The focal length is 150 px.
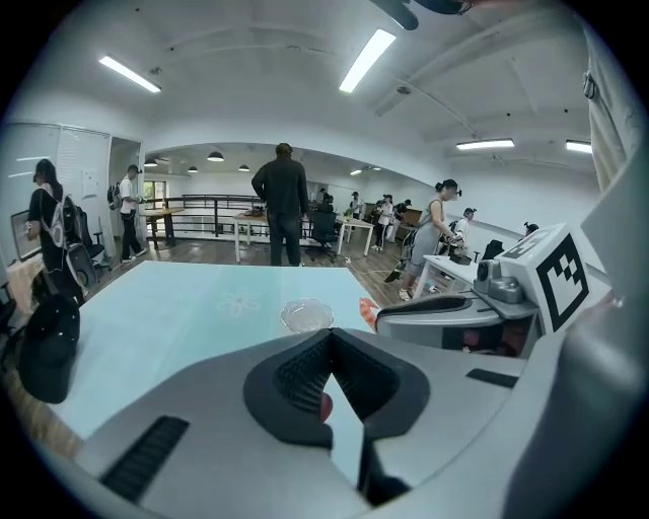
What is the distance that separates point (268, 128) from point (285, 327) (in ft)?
11.58

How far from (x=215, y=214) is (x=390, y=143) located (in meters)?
4.28

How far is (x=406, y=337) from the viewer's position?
0.12 m

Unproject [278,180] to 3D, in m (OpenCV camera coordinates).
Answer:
(-0.548, -0.881, 1.601)

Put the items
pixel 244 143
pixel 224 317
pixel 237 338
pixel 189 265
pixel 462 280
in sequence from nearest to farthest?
1. pixel 237 338
2. pixel 224 317
3. pixel 189 265
4. pixel 462 280
5. pixel 244 143

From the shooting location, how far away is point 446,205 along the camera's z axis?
391.4 cm

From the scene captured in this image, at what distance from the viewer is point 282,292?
576mm

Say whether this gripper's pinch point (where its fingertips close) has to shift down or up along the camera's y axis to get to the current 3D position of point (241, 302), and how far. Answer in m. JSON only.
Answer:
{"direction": "down", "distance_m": 0.100}

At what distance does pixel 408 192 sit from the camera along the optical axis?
15.534 feet

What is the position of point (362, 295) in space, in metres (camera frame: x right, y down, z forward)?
(0.153, 0.160, 0.631)

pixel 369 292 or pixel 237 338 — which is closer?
pixel 237 338

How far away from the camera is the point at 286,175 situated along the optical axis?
1594 millimetres

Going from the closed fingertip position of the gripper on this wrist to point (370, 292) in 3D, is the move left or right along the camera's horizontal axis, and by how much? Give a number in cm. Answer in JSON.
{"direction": "right", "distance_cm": 60.7}

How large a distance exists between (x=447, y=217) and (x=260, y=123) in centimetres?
546.6

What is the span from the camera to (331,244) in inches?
142.58

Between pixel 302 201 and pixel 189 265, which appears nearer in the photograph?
pixel 189 265

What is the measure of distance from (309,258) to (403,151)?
349.3cm

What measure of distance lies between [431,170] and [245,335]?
5.21m

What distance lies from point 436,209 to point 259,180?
2115 mm

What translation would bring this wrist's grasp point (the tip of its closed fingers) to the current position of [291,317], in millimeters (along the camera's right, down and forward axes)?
(-114, 129, 332)

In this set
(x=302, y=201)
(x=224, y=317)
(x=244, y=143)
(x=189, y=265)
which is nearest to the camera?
(x=224, y=317)

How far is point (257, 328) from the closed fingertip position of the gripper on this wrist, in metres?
0.38

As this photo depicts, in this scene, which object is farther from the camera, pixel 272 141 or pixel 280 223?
pixel 272 141

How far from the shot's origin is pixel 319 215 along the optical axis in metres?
3.01

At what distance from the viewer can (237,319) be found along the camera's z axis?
1.324 ft

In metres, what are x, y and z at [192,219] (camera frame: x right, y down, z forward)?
(-3.414, -0.982, 3.110)

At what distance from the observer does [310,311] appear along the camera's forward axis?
48.3 centimetres
